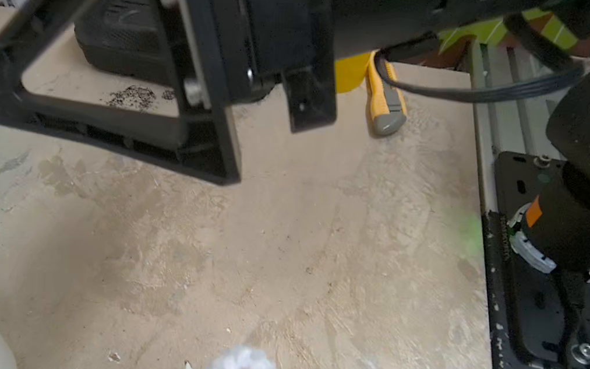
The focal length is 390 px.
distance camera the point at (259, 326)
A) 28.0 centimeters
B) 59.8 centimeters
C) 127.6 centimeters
A
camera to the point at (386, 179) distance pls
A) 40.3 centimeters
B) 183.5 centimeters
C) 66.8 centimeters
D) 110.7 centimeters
A
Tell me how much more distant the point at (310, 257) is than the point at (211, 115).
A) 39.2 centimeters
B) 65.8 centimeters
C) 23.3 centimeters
C
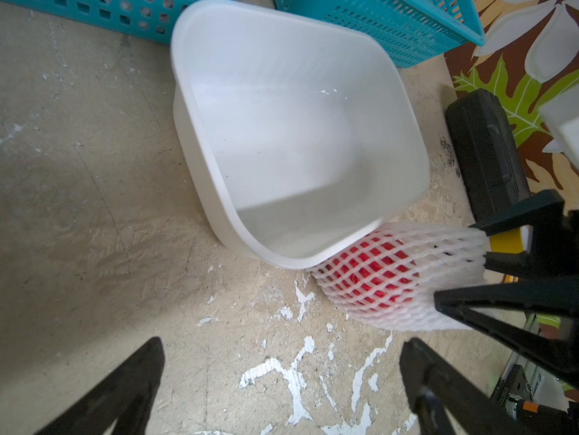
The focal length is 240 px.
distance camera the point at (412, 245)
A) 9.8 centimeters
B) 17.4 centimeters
B
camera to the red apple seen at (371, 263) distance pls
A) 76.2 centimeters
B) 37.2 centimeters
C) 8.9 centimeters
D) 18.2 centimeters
D
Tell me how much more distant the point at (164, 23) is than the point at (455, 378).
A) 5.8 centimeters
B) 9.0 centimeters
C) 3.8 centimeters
B
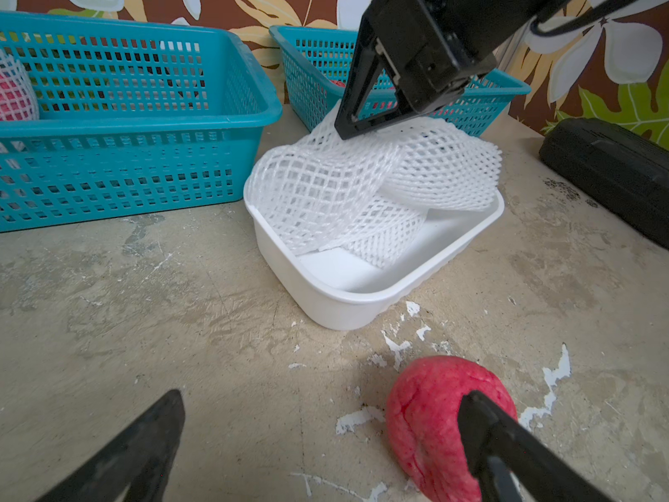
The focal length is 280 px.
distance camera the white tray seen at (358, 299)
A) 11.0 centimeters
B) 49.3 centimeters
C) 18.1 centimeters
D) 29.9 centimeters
C
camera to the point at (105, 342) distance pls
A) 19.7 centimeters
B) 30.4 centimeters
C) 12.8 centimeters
A
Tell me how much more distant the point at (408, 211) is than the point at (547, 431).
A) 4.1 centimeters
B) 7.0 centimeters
B
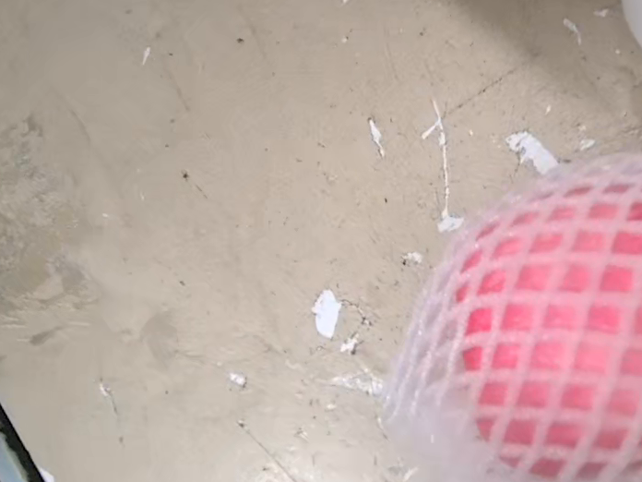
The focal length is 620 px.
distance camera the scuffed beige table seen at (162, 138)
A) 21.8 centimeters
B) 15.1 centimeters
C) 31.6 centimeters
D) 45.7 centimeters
C
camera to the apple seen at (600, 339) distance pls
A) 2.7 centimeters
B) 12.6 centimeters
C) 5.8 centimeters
B
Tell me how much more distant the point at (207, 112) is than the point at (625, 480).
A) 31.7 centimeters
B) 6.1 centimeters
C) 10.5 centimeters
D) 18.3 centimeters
D
